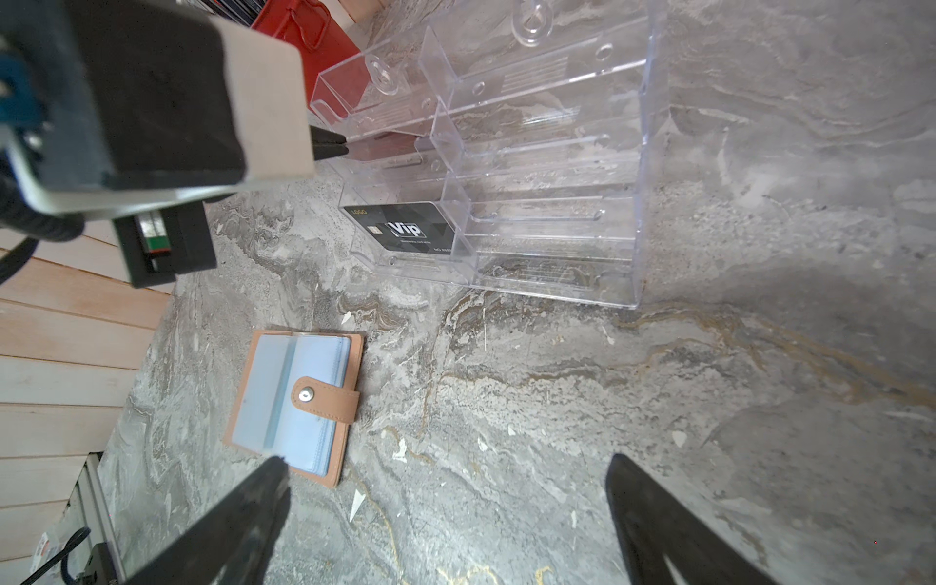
The lateral correction needed for the black card is to the left.
Along the tool axis, the black card sits beyond the tool tip by 147 millimeters.
